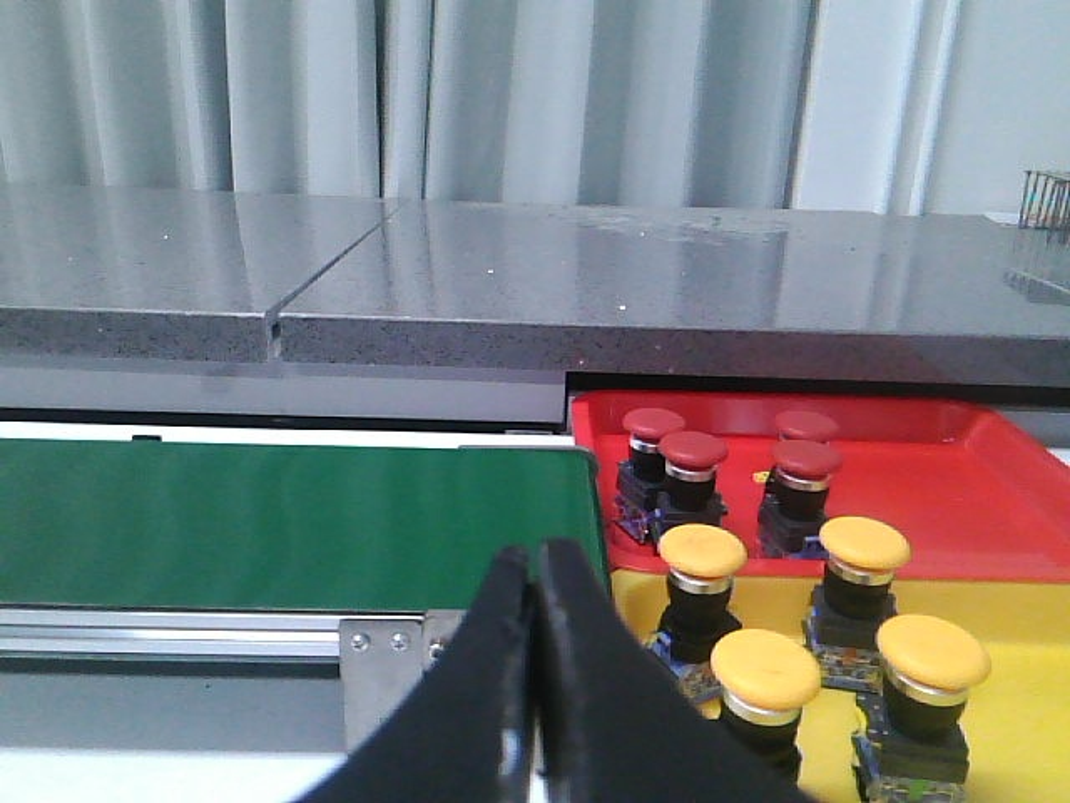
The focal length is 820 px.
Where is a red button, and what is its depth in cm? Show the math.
Pixel: (689, 450)
Edge pixels: (659, 446), (727, 455)
Apparent span = √((727 − 659)² + (455 − 446)²) = 69 px
Actual span ≈ 3.7 cm
Distance from the camera = focal length × actual span ÷ apparent span = 820 × 3.7 ÷ 69 = 44.0 cm
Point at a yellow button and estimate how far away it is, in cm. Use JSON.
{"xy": [759, 664], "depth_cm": 29.3}
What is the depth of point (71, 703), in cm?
37.1
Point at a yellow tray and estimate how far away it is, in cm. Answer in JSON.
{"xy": [1015, 720], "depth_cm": 37.2}
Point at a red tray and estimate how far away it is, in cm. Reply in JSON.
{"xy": [948, 472], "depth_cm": 60.4}
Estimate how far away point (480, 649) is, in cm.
8.4
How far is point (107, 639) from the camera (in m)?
0.327
